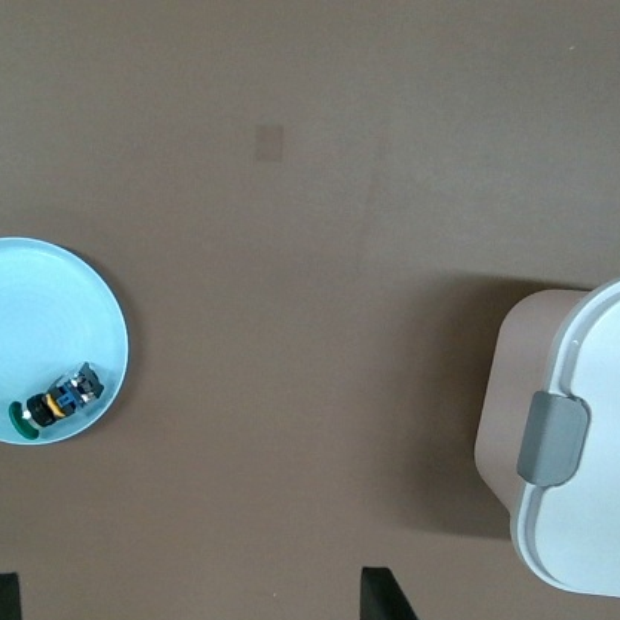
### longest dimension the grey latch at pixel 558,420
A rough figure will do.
Approximately 6 cm.

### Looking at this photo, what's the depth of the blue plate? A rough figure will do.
Approximately 51 cm.

